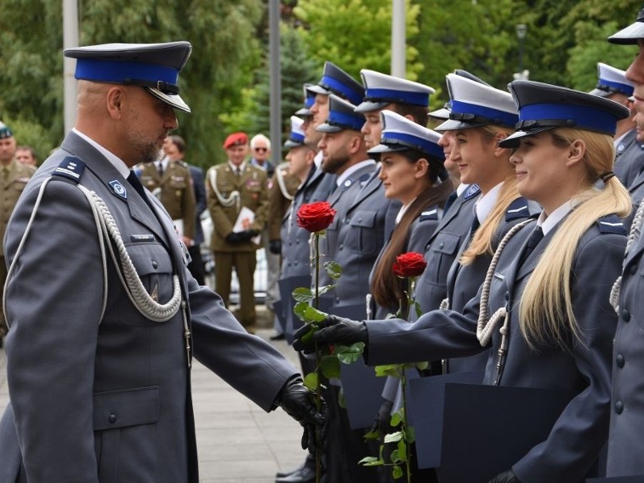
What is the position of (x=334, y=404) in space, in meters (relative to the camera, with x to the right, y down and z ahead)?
(0.07, 0.87, 10.36)

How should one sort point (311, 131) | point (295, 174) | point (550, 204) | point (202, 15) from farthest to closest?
point (202, 15) > point (295, 174) > point (311, 131) > point (550, 204)

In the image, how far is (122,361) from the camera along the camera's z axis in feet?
18.4

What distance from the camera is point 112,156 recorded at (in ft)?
19.6

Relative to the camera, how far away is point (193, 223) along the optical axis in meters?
22.2

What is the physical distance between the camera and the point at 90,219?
555 cm

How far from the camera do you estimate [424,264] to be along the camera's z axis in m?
7.08

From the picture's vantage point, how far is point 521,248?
6.39 m

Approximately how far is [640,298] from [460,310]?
249 cm

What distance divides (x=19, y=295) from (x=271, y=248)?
16.3 metres

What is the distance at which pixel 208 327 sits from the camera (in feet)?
21.5

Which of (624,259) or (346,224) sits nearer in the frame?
(624,259)

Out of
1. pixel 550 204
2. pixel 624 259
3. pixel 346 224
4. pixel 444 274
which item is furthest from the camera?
pixel 346 224

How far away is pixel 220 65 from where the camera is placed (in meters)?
43.7

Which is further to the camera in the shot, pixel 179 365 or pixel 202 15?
pixel 202 15

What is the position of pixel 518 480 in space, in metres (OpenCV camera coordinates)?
(0.58, 0.71, 5.76)

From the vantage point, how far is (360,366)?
323 inches

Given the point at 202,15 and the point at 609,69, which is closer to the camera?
the point at 609,69

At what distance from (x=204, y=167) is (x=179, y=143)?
23.7m

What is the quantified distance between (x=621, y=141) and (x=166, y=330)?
6.82m

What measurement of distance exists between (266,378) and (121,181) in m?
0.96

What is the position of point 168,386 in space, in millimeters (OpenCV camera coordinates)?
(-459, 433, 5813)

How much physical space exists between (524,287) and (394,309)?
2770mm
